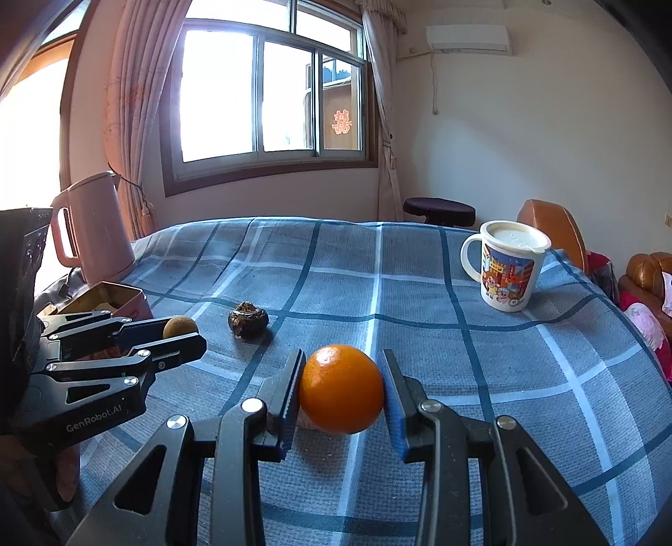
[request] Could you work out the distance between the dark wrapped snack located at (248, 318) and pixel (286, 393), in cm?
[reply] roughly 17.8 centimeters
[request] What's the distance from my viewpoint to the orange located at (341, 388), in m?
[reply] roughly 0.090 meters
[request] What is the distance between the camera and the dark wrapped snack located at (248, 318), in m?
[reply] roughly 0.246 meters
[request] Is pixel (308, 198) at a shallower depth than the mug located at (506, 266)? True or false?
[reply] false
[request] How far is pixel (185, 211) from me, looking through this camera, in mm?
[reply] roughly 1099 millimeters
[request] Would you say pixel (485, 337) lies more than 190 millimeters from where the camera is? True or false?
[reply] true
